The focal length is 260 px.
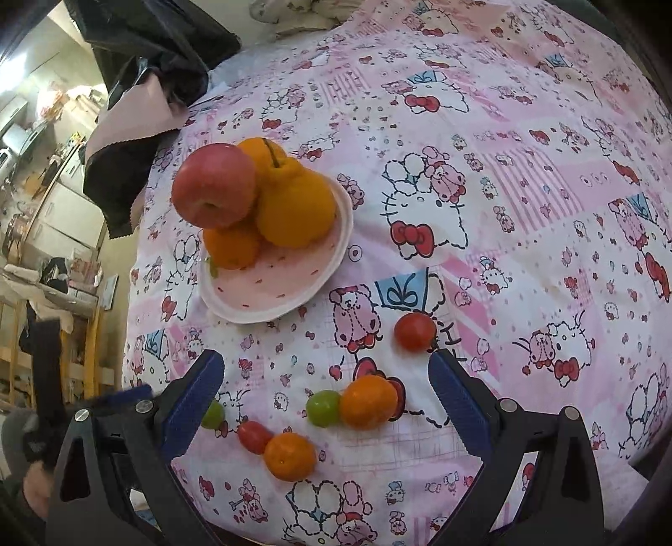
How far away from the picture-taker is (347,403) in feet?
0.564

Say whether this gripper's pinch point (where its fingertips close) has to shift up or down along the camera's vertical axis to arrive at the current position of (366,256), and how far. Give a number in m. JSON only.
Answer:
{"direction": "up", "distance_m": 0.059}

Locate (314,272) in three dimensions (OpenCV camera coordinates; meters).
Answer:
(-0.011, -0.006, 0.262)

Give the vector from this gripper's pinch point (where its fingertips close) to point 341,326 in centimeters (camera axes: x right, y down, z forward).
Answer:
(1.4, 0.7, 10.5)

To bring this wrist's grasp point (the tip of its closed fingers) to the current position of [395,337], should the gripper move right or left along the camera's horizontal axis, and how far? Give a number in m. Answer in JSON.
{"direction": "right", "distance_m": 0.055}

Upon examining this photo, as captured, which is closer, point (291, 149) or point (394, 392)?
point (394, 392)

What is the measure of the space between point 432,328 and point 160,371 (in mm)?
336

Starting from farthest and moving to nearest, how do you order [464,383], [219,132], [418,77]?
[219,132] > [418,77] > [464,383]

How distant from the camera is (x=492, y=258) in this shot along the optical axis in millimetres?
197

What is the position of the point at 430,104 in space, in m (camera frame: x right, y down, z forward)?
(0.144, -0.240, 0.276)

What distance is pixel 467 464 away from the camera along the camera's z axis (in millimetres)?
142

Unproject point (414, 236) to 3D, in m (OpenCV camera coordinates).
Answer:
(0.086, -0.041, 0.237)

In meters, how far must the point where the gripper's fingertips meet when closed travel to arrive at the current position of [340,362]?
0.100

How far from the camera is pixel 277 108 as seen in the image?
423 millimetres

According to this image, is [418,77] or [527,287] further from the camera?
[418,77]

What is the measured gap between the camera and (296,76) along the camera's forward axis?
0.444 meters

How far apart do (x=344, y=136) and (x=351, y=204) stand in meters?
0.143

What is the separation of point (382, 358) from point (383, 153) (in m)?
0.236

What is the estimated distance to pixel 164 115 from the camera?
44.8 centimetres

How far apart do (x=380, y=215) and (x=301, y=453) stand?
9.27 inches

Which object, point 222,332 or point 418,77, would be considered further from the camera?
point 418,77

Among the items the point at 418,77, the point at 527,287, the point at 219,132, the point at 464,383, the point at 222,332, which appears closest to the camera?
the point at 464,383

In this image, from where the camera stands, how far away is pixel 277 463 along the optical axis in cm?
16.8

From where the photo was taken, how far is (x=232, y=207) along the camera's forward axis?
0.681ft

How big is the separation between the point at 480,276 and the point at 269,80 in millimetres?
652

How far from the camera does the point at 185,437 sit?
0.221 feet

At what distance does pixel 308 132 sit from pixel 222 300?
0.281 metres
